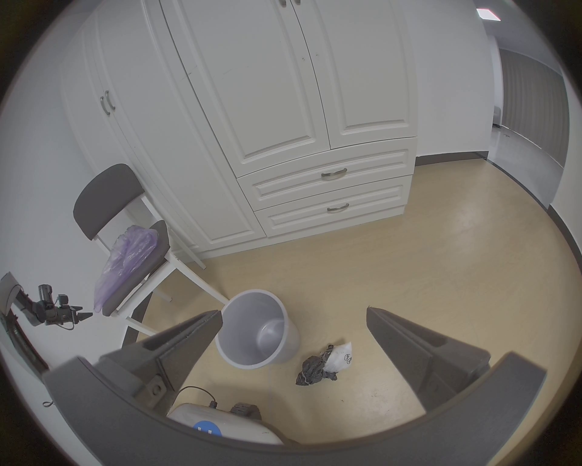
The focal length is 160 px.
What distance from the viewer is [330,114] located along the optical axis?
46.1 centimetres

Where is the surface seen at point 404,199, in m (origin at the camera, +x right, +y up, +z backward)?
(0.602, 0.182, -0.714)

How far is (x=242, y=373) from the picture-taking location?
473 mm

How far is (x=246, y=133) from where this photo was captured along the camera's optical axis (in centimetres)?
49.7

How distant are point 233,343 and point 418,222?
102.6 cm

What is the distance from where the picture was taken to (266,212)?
0.747 meters

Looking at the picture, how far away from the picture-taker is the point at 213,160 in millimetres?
552

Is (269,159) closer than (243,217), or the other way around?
(269,159)

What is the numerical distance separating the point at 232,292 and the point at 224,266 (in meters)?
0.210

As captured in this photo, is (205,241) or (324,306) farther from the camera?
(205,241)

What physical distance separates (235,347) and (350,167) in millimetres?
783

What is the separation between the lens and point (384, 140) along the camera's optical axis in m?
0.515

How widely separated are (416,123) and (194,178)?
3.166 feet

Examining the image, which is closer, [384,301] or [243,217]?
[384,301]

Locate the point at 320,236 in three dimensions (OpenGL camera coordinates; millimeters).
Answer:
(164, -13, -873)

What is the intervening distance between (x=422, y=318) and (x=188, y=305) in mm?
1144

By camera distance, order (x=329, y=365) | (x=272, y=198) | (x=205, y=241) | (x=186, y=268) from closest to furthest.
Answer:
(x=329, y=365) → (x=186, y=268) → (x=272, y=198) → (x=205, y=241)

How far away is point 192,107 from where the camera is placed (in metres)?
0.402

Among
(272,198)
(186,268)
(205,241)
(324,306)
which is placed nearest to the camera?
(186,268)

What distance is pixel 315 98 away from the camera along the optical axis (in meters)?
0.422

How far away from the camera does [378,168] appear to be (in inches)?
23.59

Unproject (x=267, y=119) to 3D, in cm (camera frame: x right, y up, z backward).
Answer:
(-8.3, 39.3, -46.9)

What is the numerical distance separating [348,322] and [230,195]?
28.27 inches
